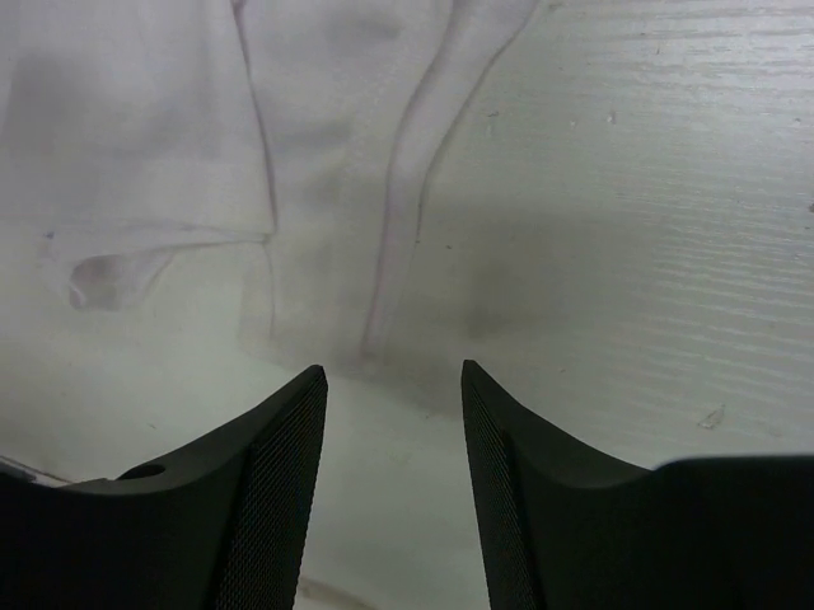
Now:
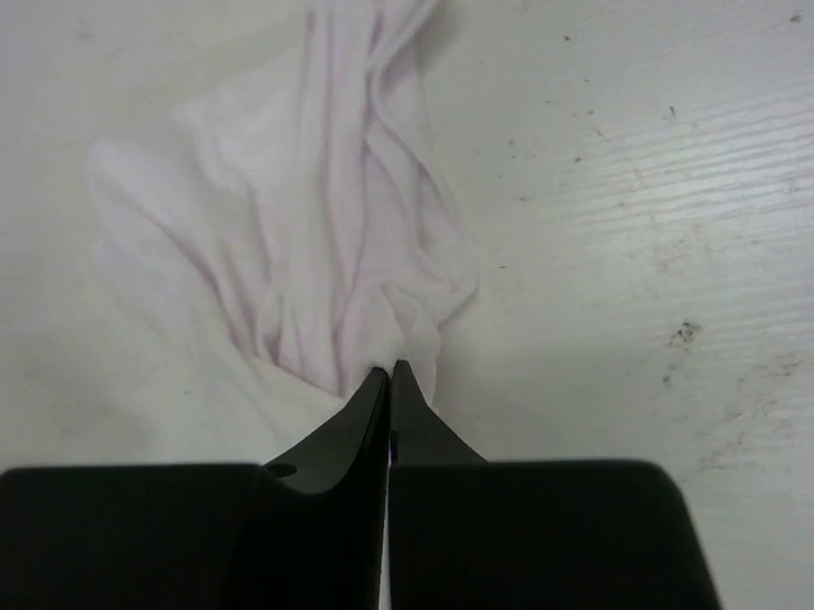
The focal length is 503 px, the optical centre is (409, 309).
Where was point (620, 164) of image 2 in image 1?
out of view
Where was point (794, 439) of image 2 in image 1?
out of view
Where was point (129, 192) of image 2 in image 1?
out of view
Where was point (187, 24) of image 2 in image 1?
out of view
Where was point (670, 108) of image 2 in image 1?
out of view
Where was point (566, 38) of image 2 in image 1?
out of view
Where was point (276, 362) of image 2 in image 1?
out of view
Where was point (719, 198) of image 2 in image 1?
out of view
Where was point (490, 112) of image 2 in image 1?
out of view
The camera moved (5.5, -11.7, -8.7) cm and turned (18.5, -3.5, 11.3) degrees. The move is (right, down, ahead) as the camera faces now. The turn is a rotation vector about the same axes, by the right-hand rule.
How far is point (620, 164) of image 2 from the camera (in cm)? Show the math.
Same point in image 1: out of view, so can't triangulate
Depth by eye ≈ 18.6 cm
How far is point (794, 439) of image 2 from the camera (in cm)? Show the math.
Same point in image 1: out of view, so can't triangulate
Depth by eye ≈ 16.7 cm
